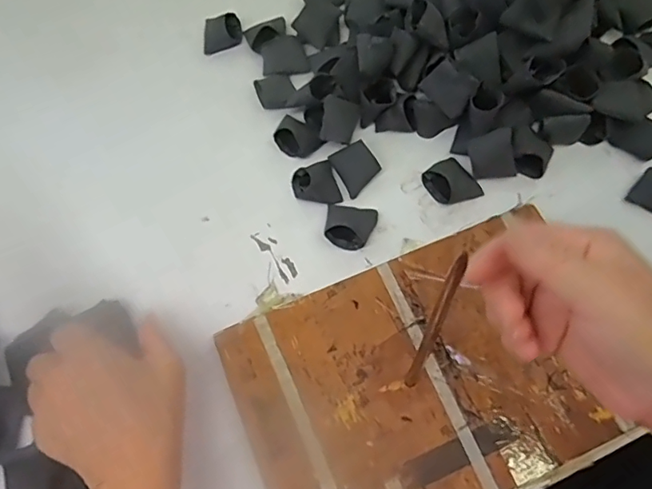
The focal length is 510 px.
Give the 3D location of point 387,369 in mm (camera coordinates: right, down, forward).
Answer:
(44, 90, 368)

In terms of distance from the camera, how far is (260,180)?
1.453 feet

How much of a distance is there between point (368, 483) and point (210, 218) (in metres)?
0.238

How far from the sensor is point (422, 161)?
1.447 feet

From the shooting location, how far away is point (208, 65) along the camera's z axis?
1.618 ft

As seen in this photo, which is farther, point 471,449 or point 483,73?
point 483,73

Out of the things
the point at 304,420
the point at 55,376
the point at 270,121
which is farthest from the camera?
the point at 270,121

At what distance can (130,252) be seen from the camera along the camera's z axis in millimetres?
424

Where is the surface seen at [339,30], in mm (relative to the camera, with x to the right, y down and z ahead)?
(13, -210, 506)

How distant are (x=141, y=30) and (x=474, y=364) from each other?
0.472 metres

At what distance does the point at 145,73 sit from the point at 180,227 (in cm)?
17.3

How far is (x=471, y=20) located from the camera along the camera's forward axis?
0.426 meters

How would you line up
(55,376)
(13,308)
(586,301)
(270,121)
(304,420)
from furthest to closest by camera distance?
(270,121) → (13,308) → (304,420) → (55,376) → (586,301)

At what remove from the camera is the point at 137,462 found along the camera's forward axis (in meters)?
0.294

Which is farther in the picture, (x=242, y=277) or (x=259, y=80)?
(x=259, y=80)

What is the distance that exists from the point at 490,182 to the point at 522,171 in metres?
0.031

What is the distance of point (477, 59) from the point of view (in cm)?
41.6

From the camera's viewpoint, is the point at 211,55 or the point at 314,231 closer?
the point at 314,231

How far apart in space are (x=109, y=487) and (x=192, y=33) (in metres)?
0.412

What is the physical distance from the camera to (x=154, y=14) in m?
0.578

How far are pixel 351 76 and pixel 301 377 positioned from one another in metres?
0.258

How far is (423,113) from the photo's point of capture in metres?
0.438

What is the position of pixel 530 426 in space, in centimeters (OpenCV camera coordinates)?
(14.2, 12.6, 35.3)
